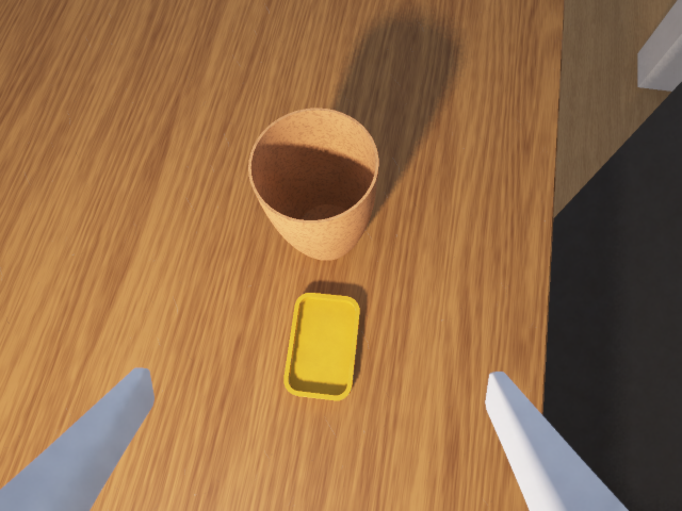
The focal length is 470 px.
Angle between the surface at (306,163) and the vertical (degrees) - 7°
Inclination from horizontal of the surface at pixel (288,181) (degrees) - 82°
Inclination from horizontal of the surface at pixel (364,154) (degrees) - 88°
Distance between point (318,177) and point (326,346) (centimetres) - 16.2 cm
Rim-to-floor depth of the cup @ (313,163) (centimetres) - 13.5 cm
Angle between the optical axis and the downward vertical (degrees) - 19°
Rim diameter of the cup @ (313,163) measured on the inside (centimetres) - 9.4 cm
